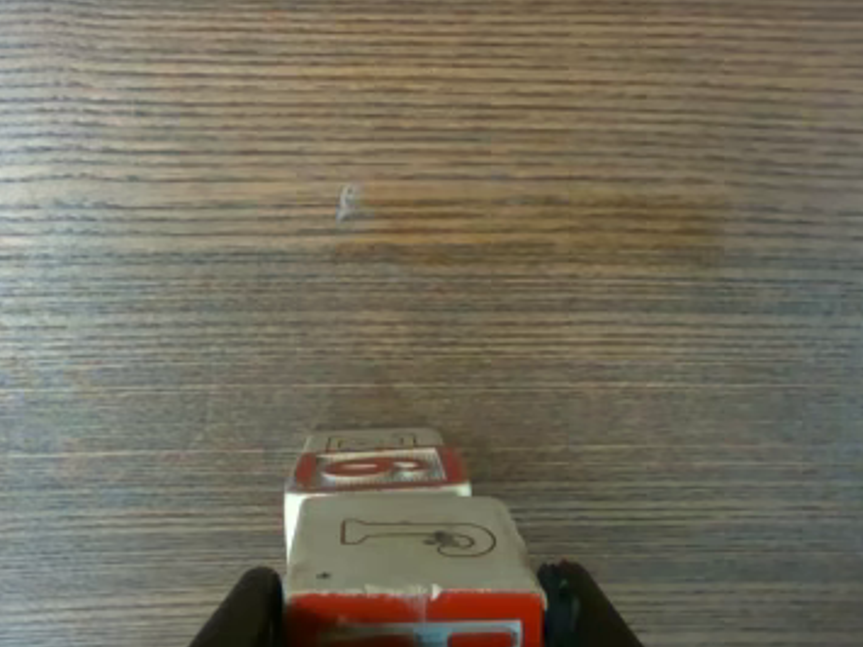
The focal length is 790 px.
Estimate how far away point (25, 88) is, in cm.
17.2
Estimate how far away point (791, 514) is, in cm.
18.7
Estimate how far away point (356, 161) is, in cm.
17.6
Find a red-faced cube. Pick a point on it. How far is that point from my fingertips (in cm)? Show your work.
Where the fingertips would meet: pixel (407, 612), depth: about 9.5 cm
Red-faced cube: pixel (409, 584), depth: about 8.3 cm
Forward = object depth - fingertip depth = 8.3 - 9.5 = -1.2 cm
Right of the fingertips: about 0.0 cm
Down from the fingertips: about -0.7 cm
Total distance = sqrt(forward^2 + right^2 + down^2) = sqrt((-1.2)^2 + 0.0^2 + (-0.7)^2) = 1.4 cm
